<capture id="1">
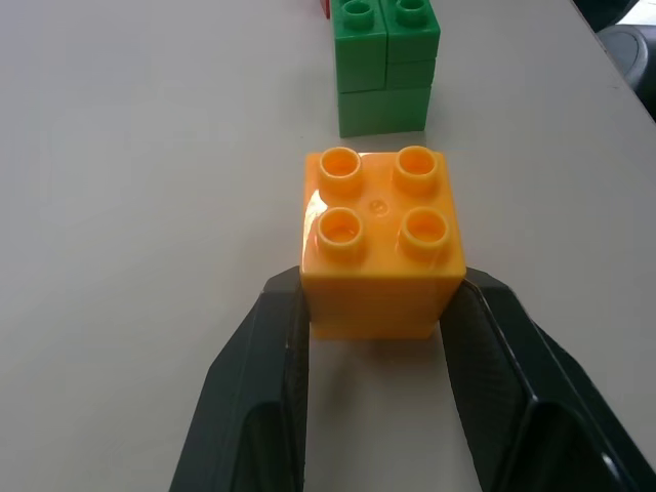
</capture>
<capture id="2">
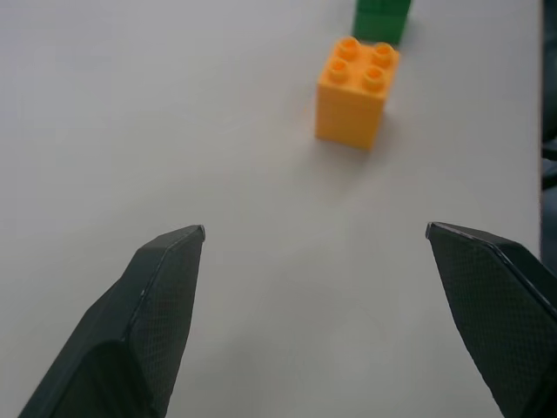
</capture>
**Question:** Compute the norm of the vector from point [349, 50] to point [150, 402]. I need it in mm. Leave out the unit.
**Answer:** 158

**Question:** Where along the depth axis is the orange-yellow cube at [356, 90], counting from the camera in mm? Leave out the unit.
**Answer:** 154

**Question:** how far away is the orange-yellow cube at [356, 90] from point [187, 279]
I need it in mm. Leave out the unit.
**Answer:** 115

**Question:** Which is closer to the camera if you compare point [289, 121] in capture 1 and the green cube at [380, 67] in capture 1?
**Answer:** green cube at [380, 67] in capture 1

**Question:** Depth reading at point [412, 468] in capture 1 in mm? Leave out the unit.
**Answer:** 84

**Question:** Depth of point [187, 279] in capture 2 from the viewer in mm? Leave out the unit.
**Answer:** 83

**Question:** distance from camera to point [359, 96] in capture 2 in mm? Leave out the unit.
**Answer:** 154

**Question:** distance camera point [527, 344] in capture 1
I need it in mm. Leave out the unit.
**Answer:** 65

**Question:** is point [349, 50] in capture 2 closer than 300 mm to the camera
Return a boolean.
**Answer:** true

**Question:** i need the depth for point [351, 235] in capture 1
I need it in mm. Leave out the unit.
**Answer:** 81

